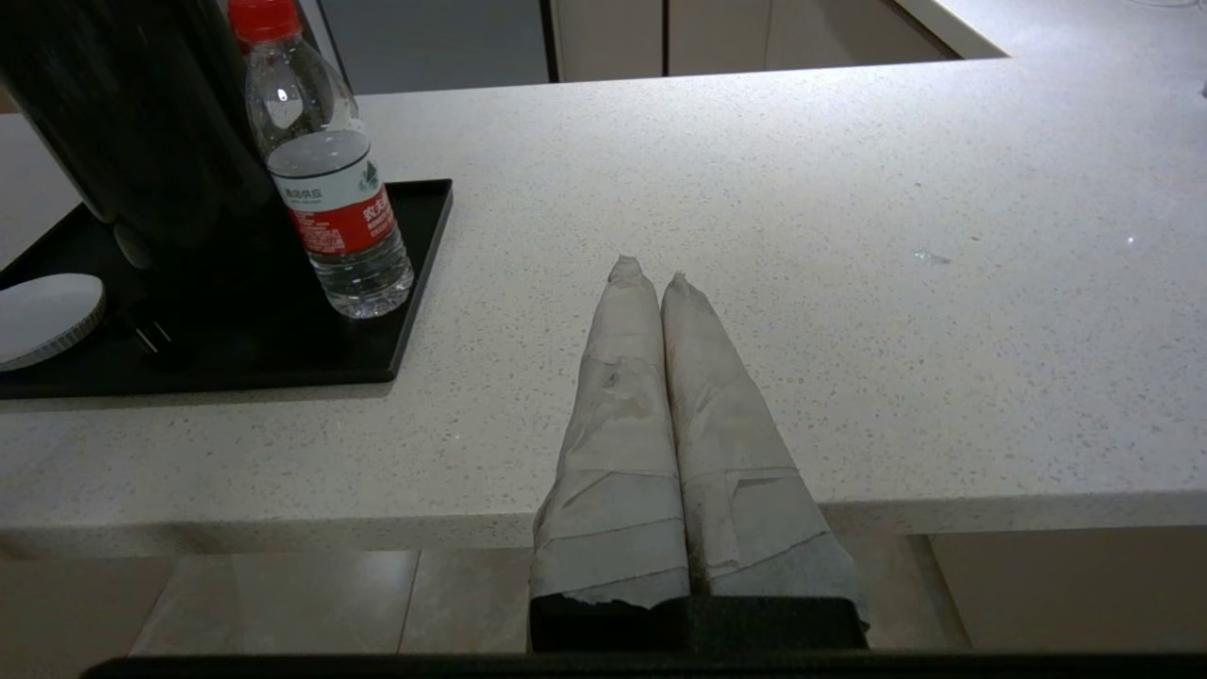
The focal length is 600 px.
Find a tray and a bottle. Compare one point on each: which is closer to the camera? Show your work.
Tray: at (299, 347), depth ≈ 40.7 cm
Bottle: at (307, 128), depth ≈ 34.5 cm
Compare the depths: 34.5 < 40.7
Closer to the camera: bottle
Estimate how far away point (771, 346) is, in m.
0.39
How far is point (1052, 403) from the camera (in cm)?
35.5
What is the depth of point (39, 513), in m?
0.33
